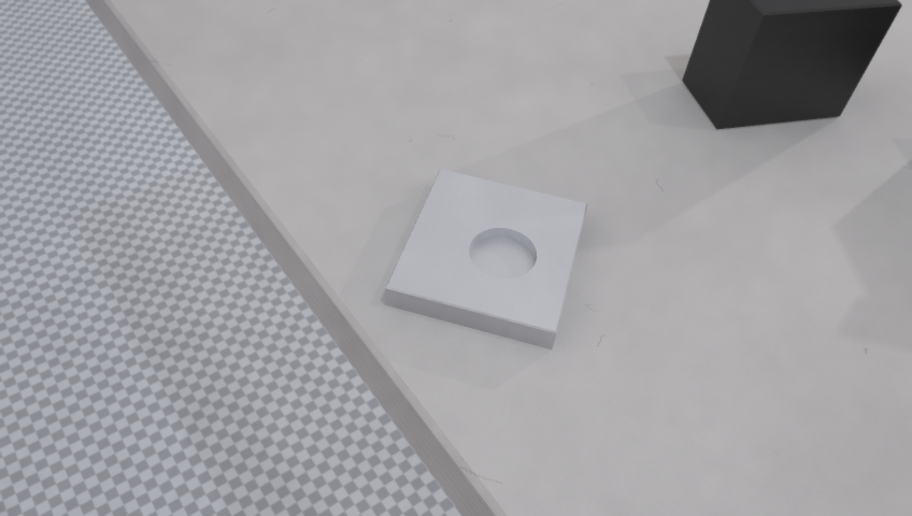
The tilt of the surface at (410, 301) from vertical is 0°.
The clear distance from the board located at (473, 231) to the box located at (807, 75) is 0.09 m.
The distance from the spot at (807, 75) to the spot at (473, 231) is 0.16 m.
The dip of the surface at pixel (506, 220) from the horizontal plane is 0°.
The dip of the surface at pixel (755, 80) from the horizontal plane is 90°.
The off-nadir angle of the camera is 42°.
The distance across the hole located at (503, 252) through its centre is 0.02 m.
